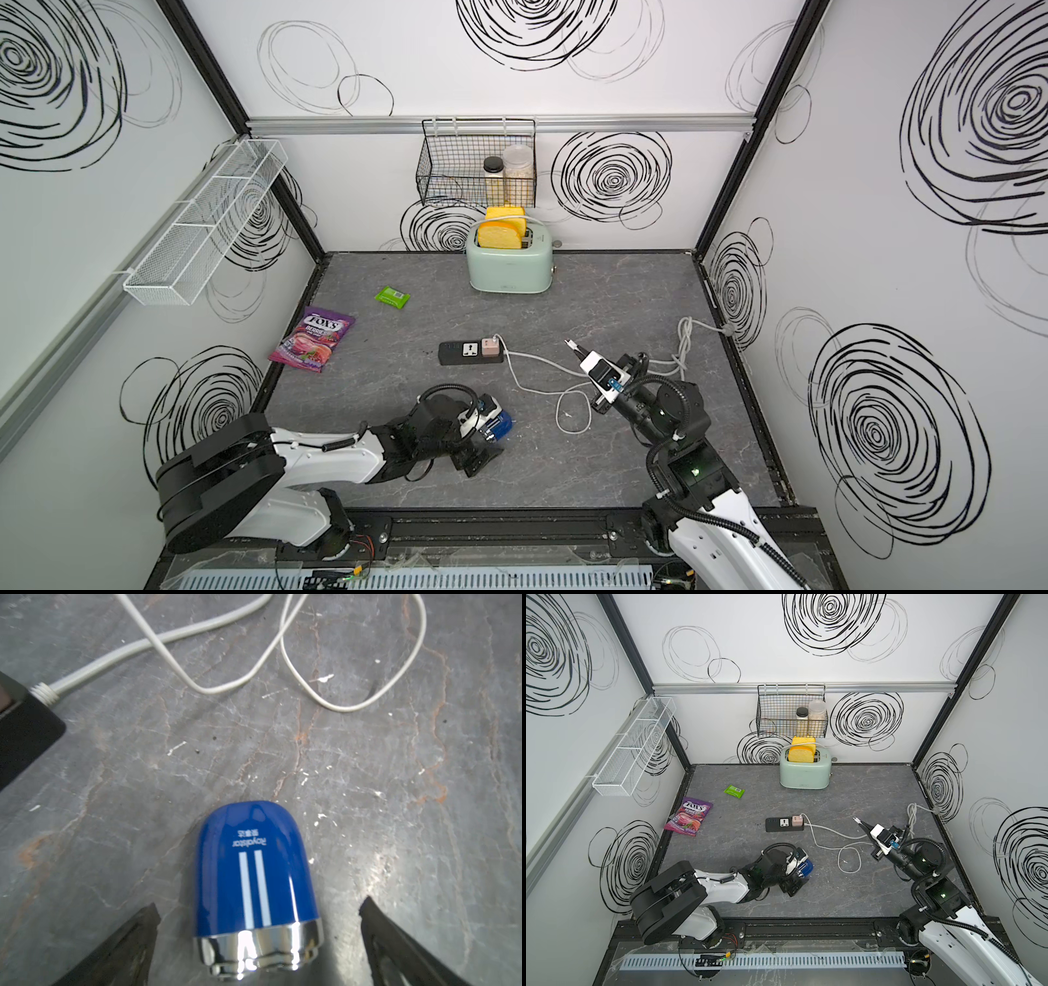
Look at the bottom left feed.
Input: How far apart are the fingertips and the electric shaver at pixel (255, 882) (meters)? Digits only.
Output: 0.015
